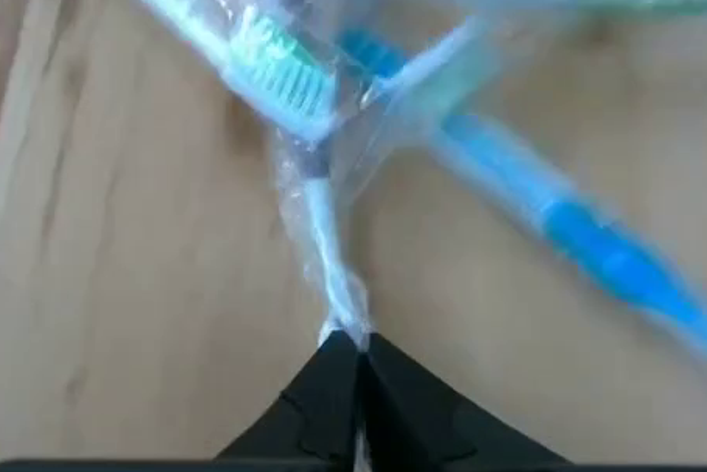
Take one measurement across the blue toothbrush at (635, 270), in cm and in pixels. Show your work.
True span ≈ 1.4 cm
Opposite edges: (615, 295), (652, 250)
Span in the image = √((652 - 615)² + (295 - 250)²) = 58 px
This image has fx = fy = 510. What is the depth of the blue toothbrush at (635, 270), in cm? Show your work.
Depth = focal length × true span / span in the image = 510 × 1.4 / 58 = 12.3 cm
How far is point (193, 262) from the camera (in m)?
0.122
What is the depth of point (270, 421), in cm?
6.8
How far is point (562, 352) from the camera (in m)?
0.130
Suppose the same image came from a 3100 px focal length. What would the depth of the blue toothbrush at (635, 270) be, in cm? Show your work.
Depth = focal length × true span / span in the image = 3100 × 1.4 / 58 = 74.8 cm
